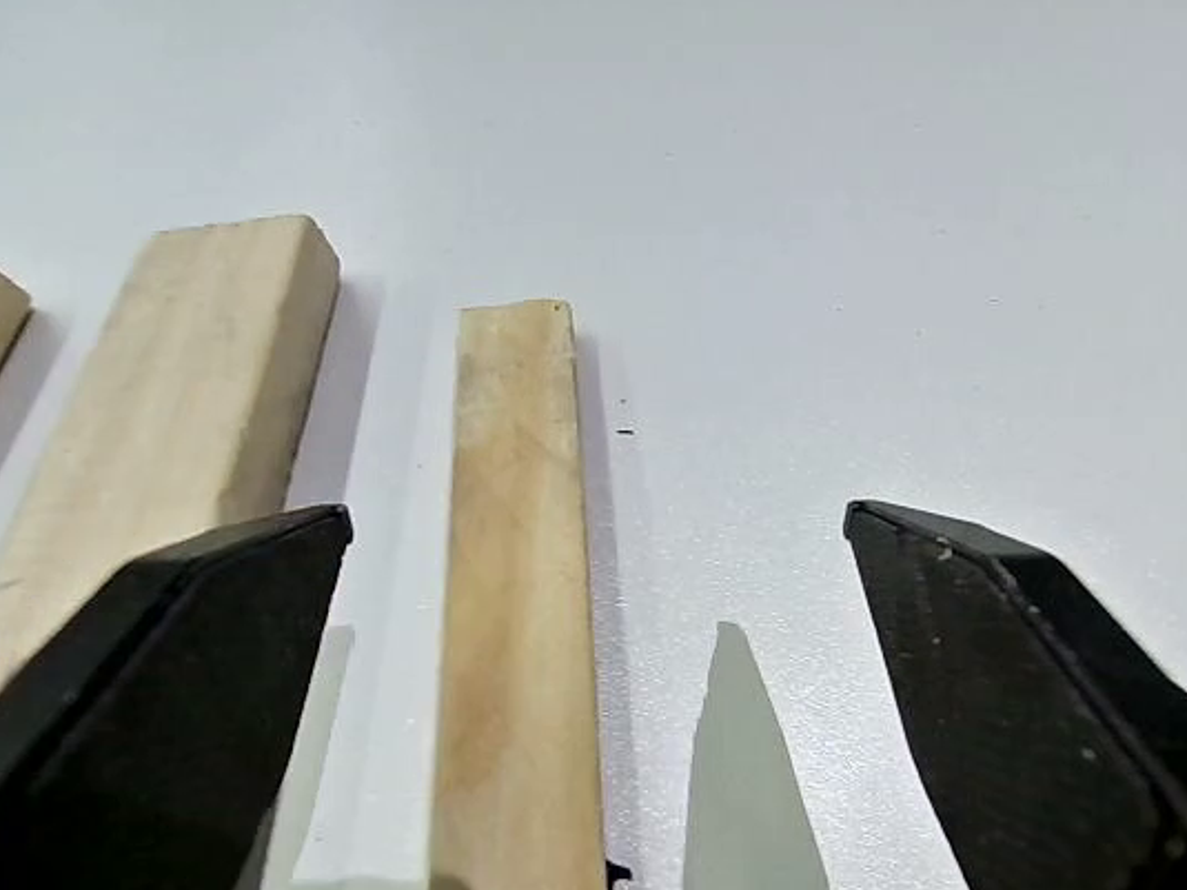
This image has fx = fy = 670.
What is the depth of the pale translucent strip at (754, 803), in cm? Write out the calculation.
True size ≈ 1.9 cm
Endpoints: (688, 803), (804, 803)
Apparent size = 804 - 688 = 116 px
Distance = focal length × true size / apparent size = 670 × 1.9 / 116 = 11.0 cm
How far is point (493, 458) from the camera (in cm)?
13.9
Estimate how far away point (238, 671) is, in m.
0.072
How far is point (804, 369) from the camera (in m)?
0.157
